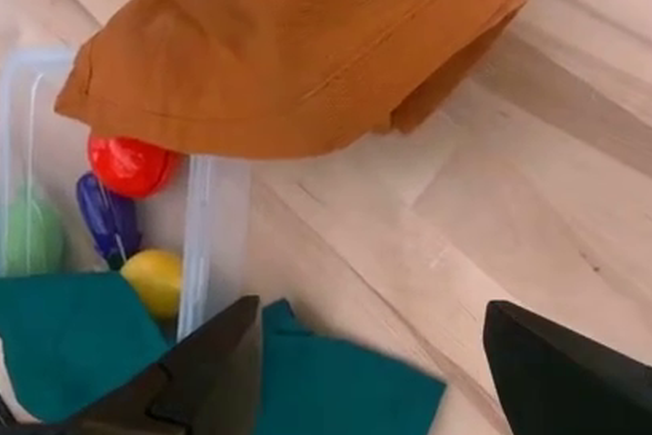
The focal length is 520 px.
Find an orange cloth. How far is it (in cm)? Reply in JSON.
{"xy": [286, 47], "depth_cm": 10.4}
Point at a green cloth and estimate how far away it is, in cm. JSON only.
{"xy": [349, 403], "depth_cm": 28.5}
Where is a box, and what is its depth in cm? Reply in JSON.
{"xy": [193, 215], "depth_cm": 25.2}
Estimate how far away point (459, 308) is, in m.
0.261
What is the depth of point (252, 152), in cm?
18.3
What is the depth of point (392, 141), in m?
0.271
